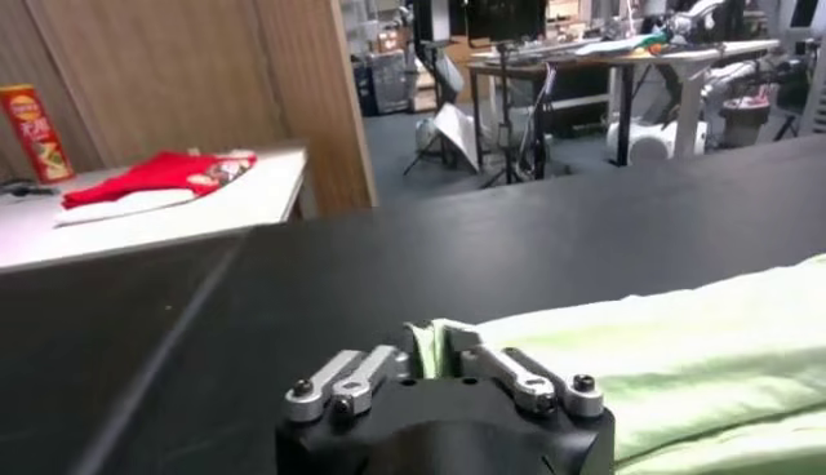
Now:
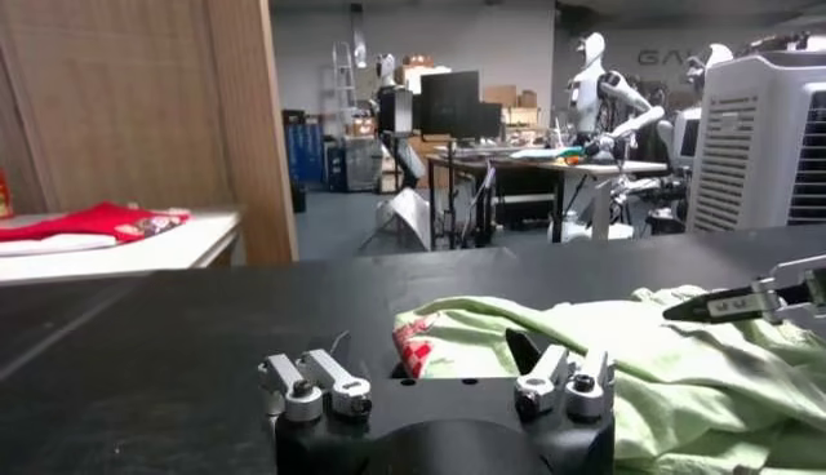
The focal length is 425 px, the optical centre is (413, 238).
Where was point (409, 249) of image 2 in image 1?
[457, 172]
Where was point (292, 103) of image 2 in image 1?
hidden
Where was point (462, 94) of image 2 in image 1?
out of view
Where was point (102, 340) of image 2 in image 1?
[239, 324]
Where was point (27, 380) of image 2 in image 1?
[179, 387]
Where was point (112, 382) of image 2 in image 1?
[284, 389]
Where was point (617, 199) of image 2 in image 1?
[702, 91]
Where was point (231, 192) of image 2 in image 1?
[284, 126]
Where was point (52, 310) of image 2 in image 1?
[163, 286]
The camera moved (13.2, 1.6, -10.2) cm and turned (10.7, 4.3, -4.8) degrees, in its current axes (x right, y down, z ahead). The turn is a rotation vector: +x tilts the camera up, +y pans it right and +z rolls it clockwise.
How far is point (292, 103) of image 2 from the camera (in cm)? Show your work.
Same point in image 1: hidden, so can't triangulate
Depth by eye: about 734.8 cm
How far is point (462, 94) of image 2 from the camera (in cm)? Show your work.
Same point in image 1: out of view, so can't triangulate
Depth by eye: about 220.5 cm
